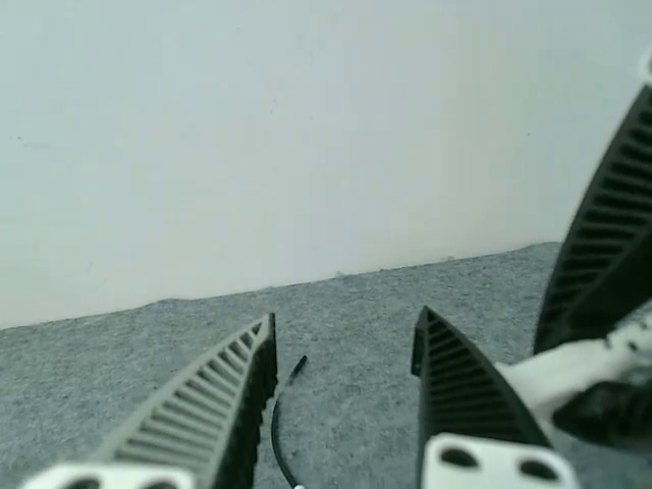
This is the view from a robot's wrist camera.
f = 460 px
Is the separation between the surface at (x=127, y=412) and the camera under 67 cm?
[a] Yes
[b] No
[a] Yes

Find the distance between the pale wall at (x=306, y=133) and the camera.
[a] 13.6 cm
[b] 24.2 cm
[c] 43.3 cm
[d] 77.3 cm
[c] 43.3 cm

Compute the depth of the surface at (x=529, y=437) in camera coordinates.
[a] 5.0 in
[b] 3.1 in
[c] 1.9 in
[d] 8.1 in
[b] 3.1 in

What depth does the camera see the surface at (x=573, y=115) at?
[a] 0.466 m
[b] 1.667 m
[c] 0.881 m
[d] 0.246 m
[a] 0.466 m

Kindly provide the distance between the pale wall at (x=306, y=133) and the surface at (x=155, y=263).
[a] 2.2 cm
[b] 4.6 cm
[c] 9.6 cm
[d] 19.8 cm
[d] 19.8 cm

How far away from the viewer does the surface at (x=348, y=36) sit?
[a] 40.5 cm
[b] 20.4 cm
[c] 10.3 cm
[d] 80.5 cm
[a] 40.5 cm

